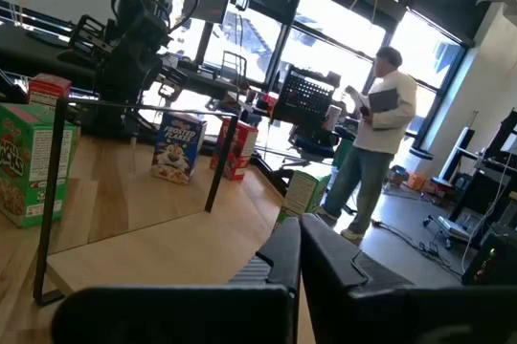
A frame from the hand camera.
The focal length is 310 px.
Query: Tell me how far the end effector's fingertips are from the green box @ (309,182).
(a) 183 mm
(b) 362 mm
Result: b
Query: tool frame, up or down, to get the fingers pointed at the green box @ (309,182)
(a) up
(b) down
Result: b
